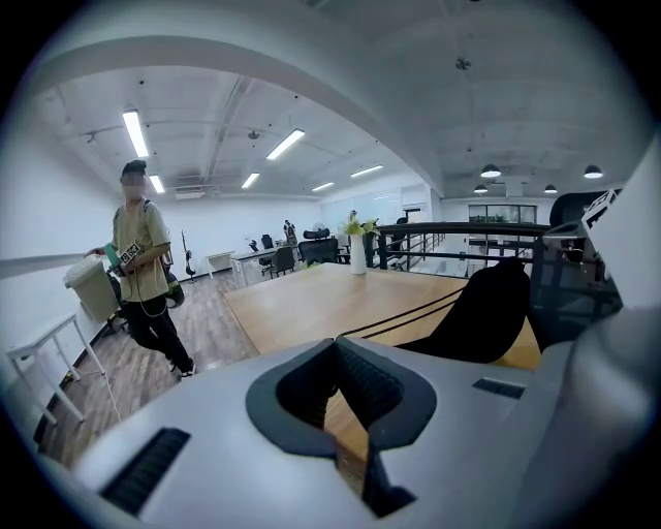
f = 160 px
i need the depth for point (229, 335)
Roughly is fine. 1.6 m
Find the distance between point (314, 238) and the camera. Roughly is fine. 2.0 m
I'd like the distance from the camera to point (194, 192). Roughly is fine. 3.6 m
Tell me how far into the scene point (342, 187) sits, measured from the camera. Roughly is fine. 5.8 m
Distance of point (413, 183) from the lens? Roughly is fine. 4.7 m
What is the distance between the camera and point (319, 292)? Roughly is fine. 0.7 m
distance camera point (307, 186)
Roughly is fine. 6.1 m
